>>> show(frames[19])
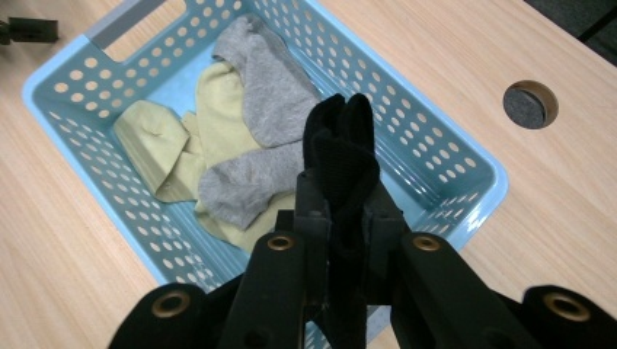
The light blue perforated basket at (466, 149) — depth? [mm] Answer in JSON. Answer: {"value_mm": 210}
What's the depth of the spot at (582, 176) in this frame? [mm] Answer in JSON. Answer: {"value_mm": 277}
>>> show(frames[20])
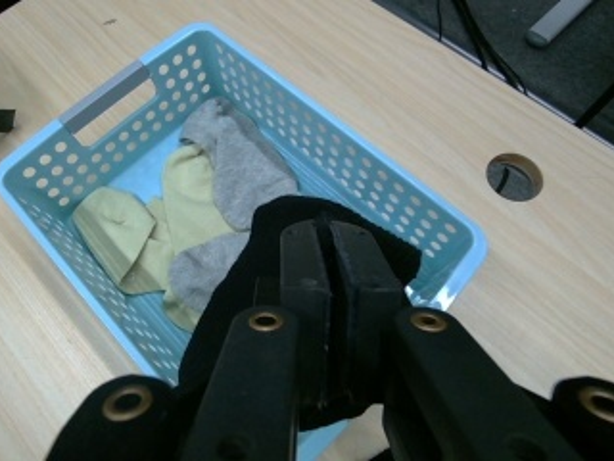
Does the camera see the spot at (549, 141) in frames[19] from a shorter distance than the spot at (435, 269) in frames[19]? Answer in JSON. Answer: {"value": false}
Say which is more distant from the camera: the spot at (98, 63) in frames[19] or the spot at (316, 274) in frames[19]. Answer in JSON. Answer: {"value": "spot at (98, 63) in frames[19]"}
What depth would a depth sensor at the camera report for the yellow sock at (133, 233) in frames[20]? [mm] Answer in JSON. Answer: {"value_mm": 347}
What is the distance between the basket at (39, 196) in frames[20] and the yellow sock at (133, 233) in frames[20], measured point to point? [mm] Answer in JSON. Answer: {"value_mm": 78}
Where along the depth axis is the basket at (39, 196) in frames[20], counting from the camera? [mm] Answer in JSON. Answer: {"value_mm": 325}
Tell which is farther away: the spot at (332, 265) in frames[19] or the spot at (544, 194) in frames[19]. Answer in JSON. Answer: {"value": "spot at (544, 194) in frames[19]"}
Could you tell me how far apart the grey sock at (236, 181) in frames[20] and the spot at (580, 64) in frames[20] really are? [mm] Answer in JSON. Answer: {"value_mm": 1307}
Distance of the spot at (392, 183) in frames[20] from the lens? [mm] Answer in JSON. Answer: {"value_mm": 303}
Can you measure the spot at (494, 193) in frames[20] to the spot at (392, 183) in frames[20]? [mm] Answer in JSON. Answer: {"value_mm": 127}
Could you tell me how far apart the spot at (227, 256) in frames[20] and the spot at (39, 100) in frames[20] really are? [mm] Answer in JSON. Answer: {"value_mm": 286}
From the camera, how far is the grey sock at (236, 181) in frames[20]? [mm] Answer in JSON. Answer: {"value_mm": 367}
